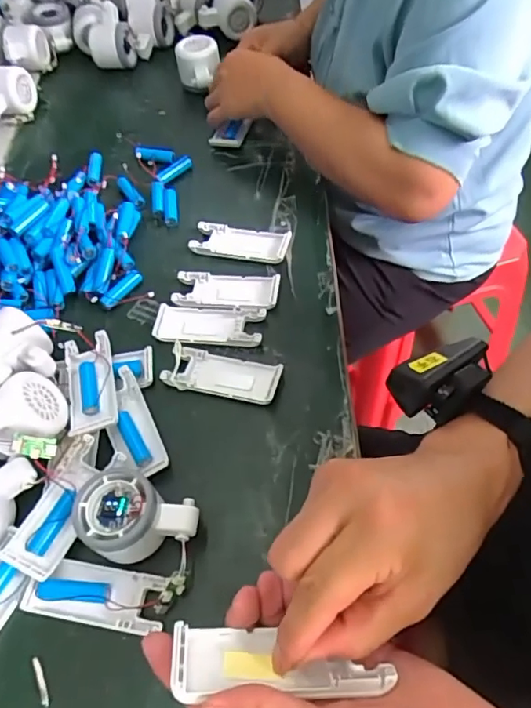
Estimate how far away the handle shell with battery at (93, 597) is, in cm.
38.2
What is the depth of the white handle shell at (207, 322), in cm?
50.6
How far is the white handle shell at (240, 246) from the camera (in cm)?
57.0
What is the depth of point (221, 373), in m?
0.466
